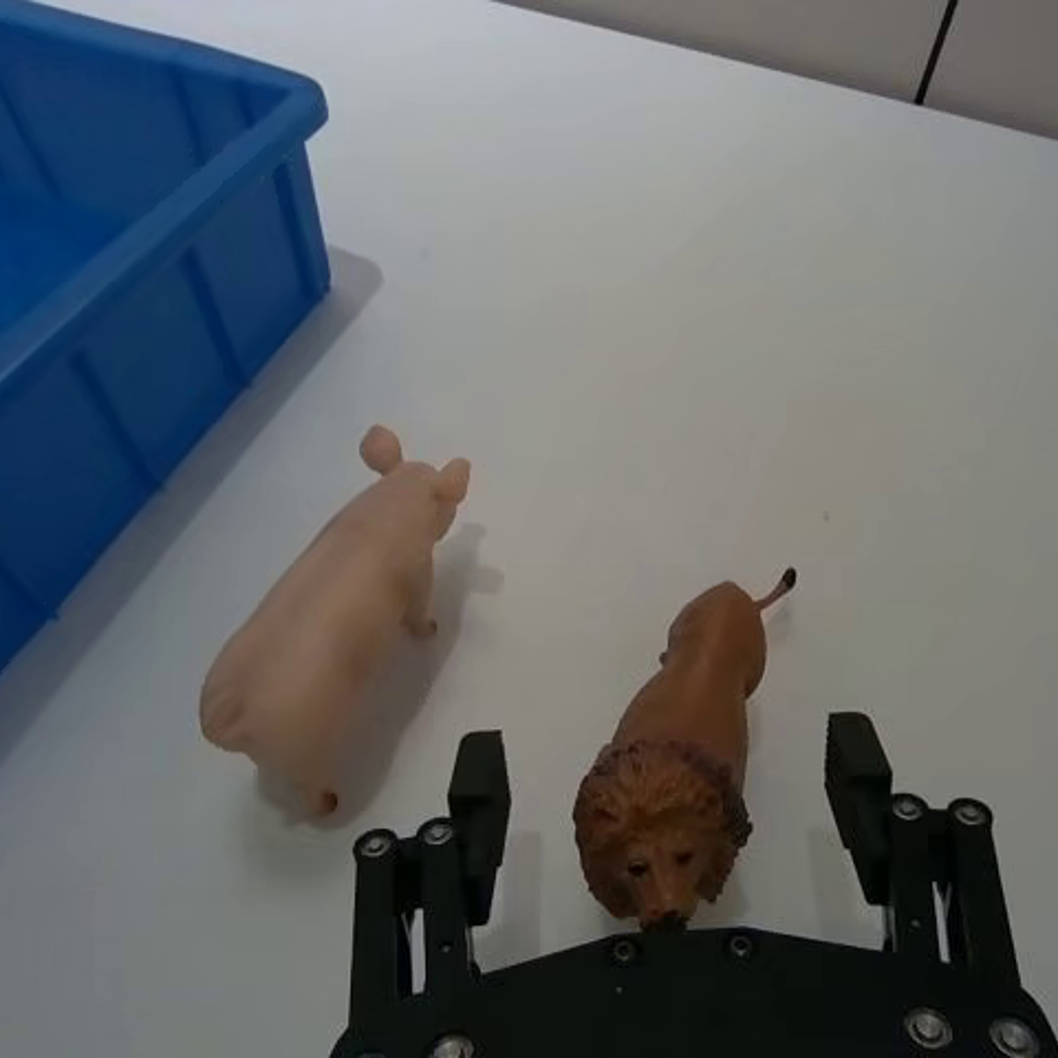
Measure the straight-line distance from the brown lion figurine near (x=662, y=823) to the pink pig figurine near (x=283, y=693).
8.4 centimetres.

